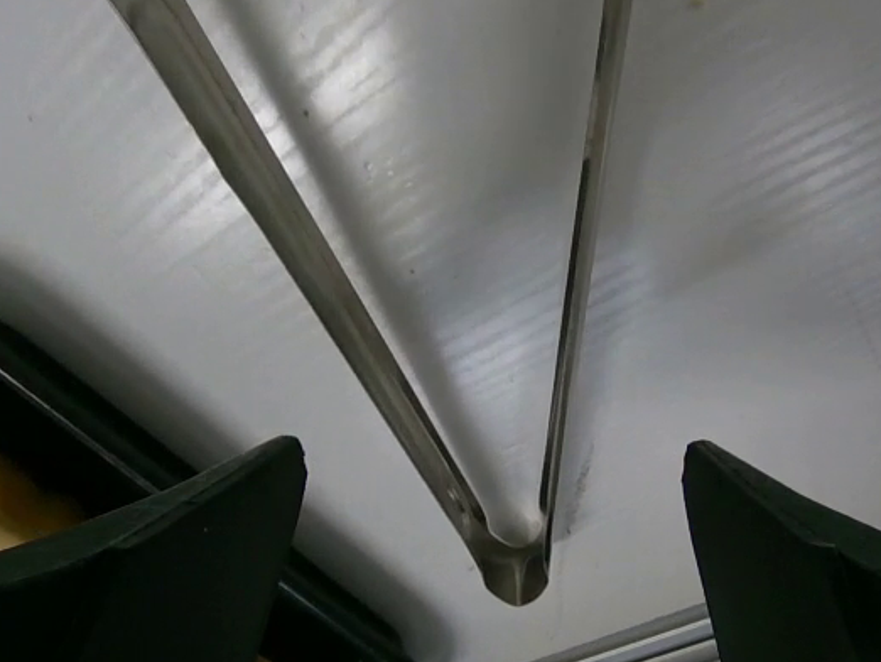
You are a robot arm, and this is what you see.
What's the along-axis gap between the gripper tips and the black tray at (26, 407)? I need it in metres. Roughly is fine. 0.03 m
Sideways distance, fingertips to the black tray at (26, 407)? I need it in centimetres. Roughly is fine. left: 13 cm
